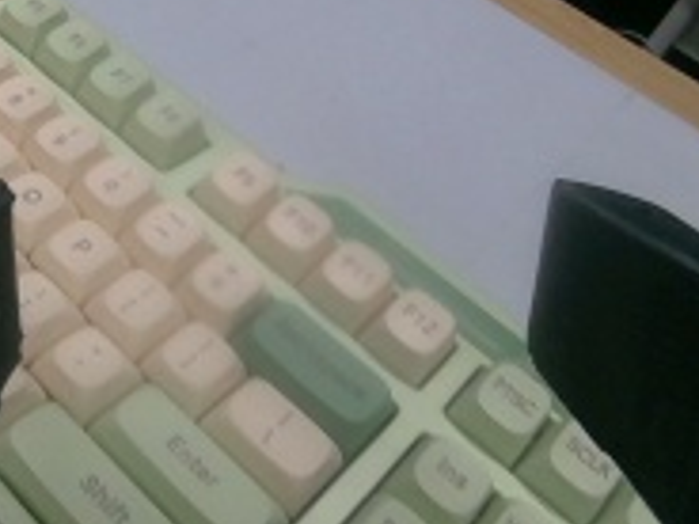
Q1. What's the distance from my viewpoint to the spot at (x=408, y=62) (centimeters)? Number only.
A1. 35.8

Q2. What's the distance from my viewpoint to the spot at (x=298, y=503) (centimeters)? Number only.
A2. 17.0

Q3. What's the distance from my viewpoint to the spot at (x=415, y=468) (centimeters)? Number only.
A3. 17.8

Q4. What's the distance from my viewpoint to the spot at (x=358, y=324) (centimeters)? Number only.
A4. 20.1

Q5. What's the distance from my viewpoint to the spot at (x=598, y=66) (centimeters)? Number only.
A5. 41.6

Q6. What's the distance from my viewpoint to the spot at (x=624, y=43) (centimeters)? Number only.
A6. 48.8

